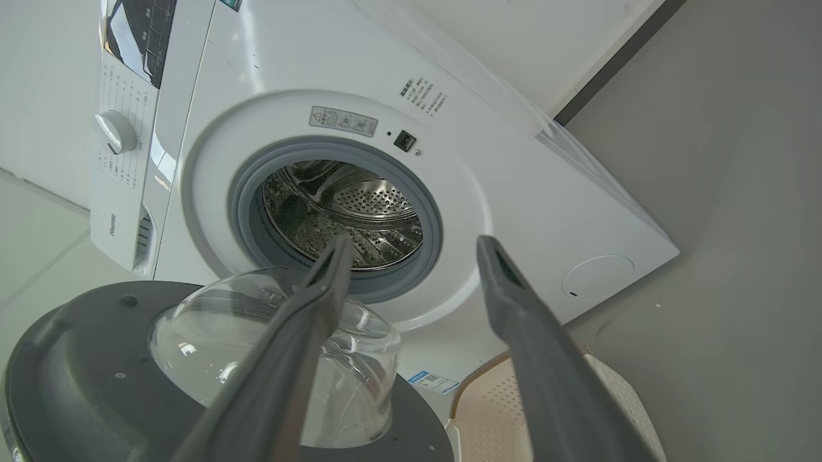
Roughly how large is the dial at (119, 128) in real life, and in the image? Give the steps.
Physical size ≈ 4.2 cm
Edge pixels: (103, 138), (130, 123)
Size in pixels = √((130 − 103)² + (138 − 123)²) = 31 px
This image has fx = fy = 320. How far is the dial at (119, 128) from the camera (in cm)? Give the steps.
Depth = focal length × physical size / size in pixels = 320 × 4.2 / 31 = 43.4 cm
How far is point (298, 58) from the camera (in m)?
0.34
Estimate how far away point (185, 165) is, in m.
0.43
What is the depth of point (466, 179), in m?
0.44
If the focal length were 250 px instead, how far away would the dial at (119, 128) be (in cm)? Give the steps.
Depth = focal length × physical size / size in pixels = 250 × 4.2 / 31 = 33.9 cm
